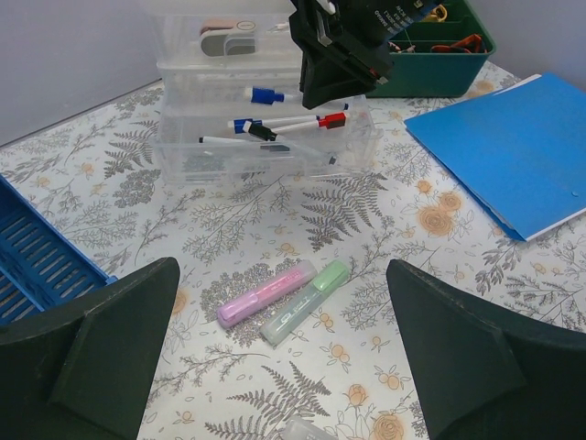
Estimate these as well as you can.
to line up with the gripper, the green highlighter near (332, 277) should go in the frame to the left.
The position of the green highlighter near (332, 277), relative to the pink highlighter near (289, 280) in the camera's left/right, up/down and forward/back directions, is 47 mm to the right, 3 mm up and 0 mm forward.
